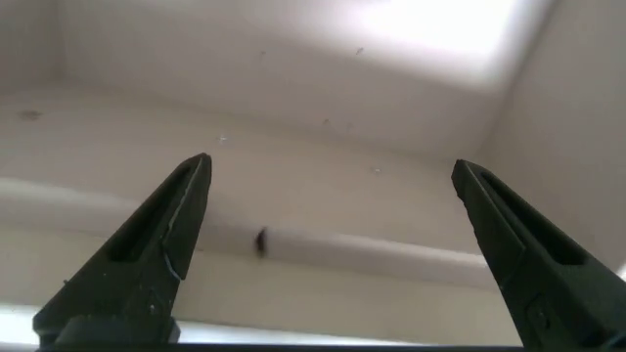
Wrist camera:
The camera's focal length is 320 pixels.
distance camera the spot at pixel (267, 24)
24.0 centimeters

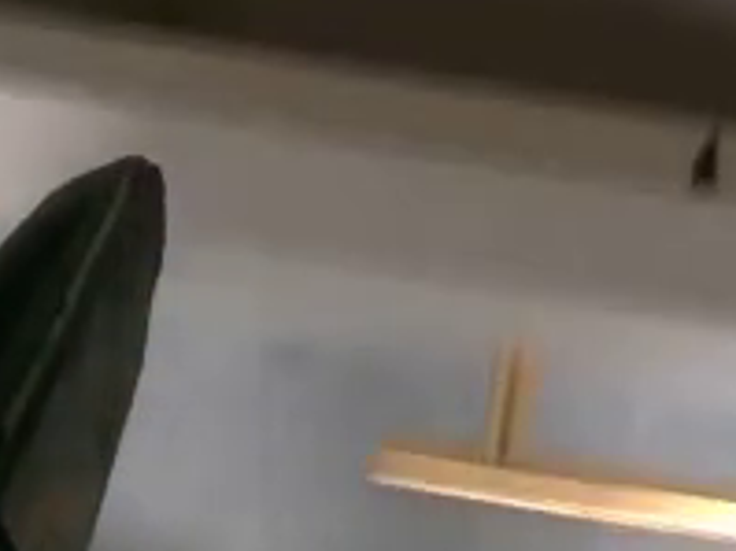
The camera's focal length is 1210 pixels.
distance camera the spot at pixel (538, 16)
35.7 centimeters

